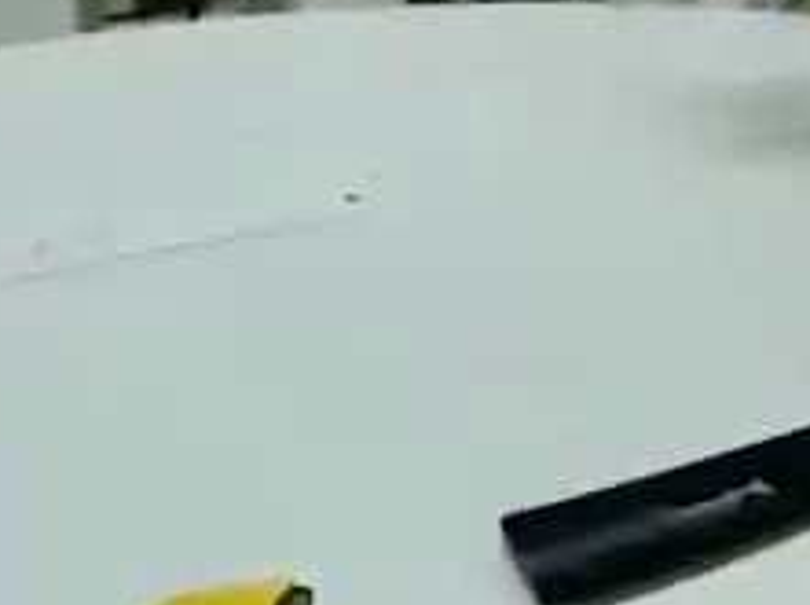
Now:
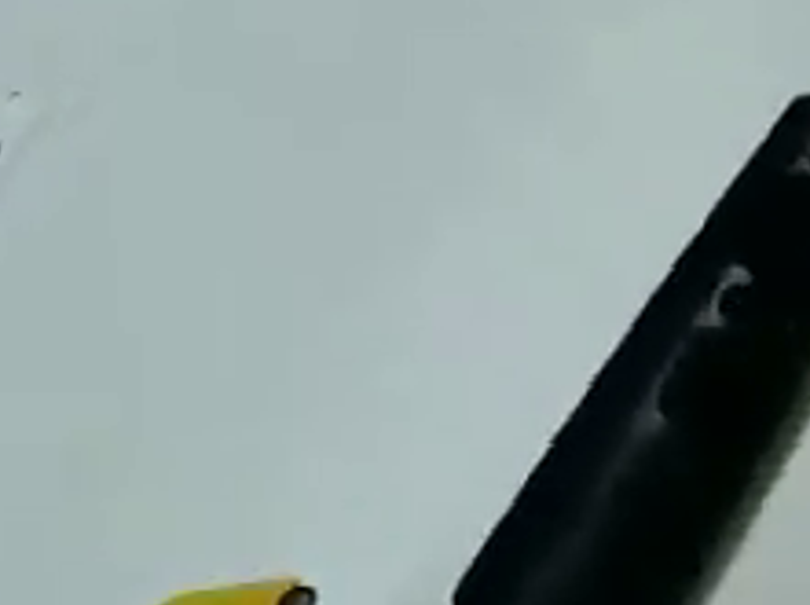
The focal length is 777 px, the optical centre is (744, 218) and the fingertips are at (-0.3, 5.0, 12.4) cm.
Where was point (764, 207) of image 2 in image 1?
[791, 463]
